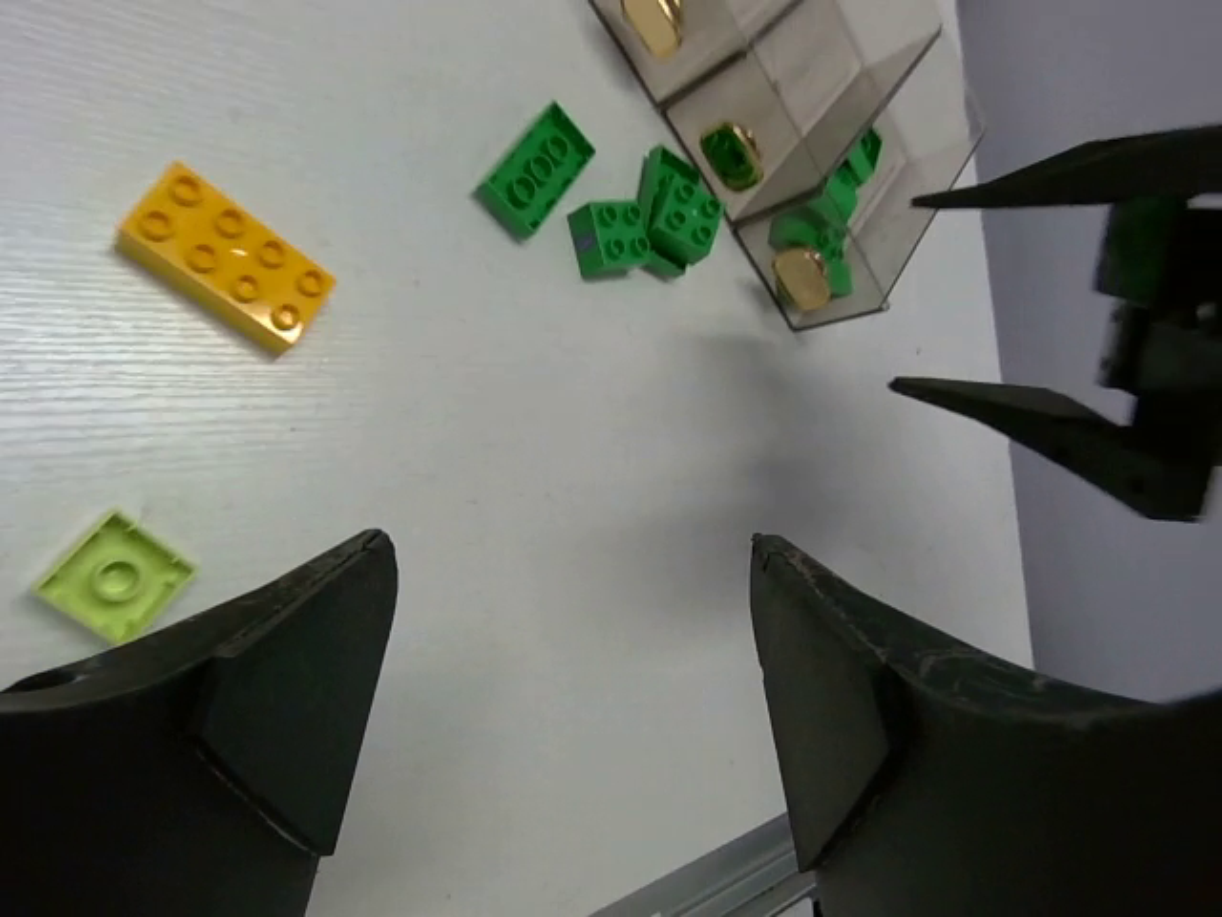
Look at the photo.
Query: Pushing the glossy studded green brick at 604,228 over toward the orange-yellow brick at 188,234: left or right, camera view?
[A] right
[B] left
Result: B
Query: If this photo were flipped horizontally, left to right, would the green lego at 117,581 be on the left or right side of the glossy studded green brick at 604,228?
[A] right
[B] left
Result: A
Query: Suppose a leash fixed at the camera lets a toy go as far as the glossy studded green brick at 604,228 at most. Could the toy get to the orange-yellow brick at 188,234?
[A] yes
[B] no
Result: A
